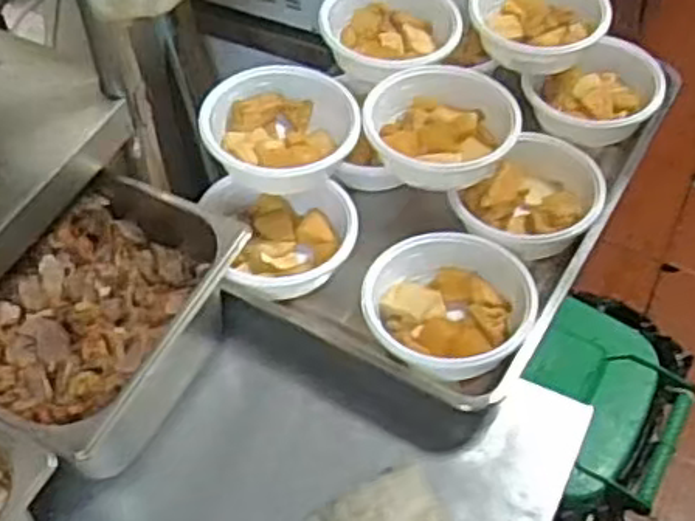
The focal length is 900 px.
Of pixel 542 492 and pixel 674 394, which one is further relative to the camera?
pixel 674 394

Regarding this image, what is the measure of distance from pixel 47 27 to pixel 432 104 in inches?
18.97

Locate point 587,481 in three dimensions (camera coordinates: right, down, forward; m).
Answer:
(0.324, 0.299, 1.204)

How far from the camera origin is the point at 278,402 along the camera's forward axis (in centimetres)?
90.3

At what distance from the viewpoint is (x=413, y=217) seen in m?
1.08

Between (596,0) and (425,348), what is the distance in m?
0.53

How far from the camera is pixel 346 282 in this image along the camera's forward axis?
3.313 feet

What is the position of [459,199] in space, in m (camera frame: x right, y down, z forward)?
(0.125, -0.068, 0.995)

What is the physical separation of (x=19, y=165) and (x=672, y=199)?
1844 millimetres

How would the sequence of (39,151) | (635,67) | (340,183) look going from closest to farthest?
(39,151) → (340,183) → (635,67)

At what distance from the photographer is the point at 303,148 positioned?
0.99 metres

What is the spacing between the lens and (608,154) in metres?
1.15

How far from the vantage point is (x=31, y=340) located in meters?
0.80

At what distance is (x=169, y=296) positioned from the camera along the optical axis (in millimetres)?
834

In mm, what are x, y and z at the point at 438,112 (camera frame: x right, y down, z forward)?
(108, -175, 1059)

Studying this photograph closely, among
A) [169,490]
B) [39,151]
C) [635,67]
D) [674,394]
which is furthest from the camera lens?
[674,394]

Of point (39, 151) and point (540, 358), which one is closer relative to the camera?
point (39, 151)

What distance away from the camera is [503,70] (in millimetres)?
1155

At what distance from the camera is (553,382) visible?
1.29m

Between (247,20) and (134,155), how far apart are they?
0.48 metres

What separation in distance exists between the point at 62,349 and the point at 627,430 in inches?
31.66

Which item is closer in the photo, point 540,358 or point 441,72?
point 441,72

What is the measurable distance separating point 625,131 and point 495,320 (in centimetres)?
38.4
